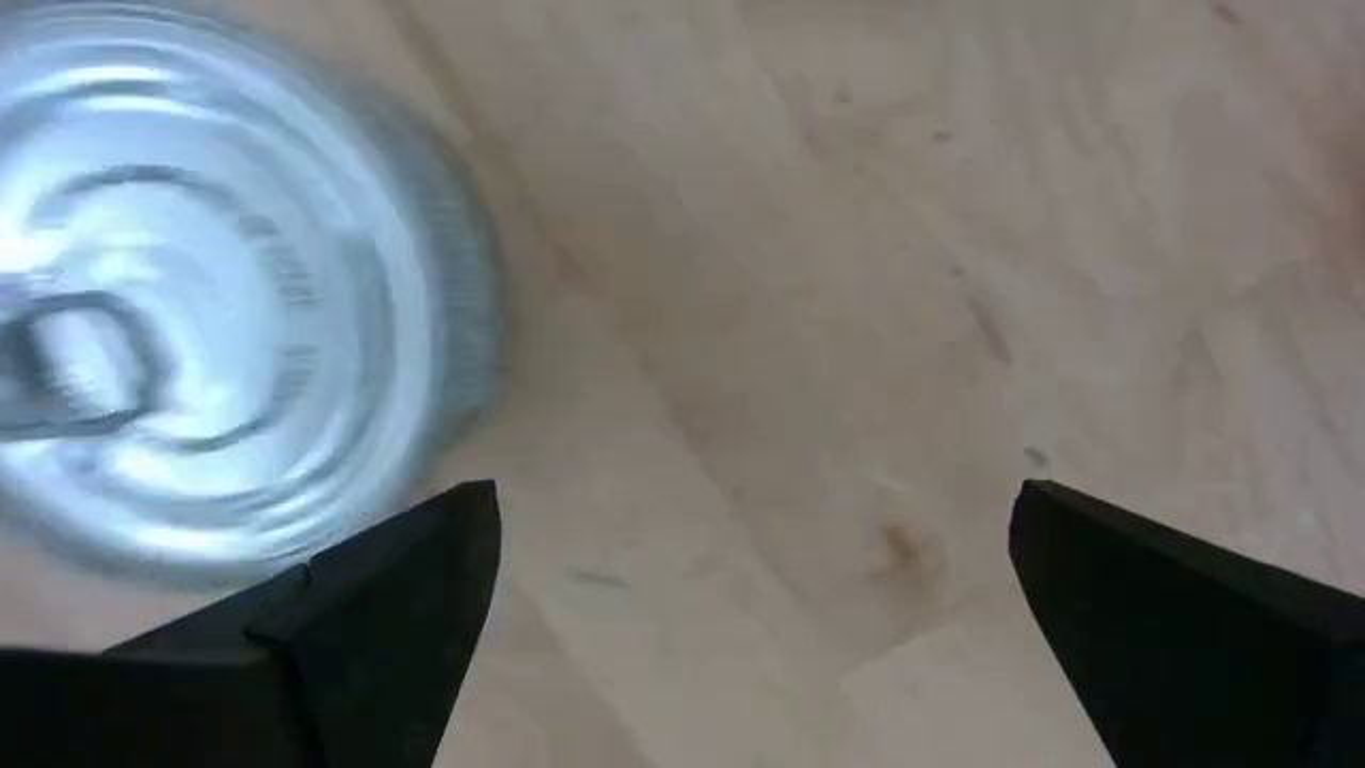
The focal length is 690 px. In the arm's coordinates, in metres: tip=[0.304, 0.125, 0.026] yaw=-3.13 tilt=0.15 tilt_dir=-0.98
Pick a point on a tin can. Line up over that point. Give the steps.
Tin can: pixel (252, 374)
Spot straight below the gripper: (753, 454)
Gap right in the image ≈ -0.072 m
Gap up in the image ≈ 0.023 m
Image right, in the arm's axes = (cos(yaw), sin(yaw)) = (cos(-3.13), sin(-3.13)) = (-1.000, -0.012)
Image up, in the arm's axes = (-sin(yaw), cos(yaw)) = (0.012, -1.000)
Move = gap right · image right + gap up · image up = -0.072 · (-1.000, -0.012) + 0.023 · (0.012, -1.000) = (0.072, -0.022) m
New position = tip + move = (0.304, 0.125) + (0.072, -0.022) = (0.376, 0.103) m
Length of the move = √(0.072² + (-0.022)²) = 0.075 m
Already lined up (within 0.02 m)? 0.075 ≥ 0.02, so no
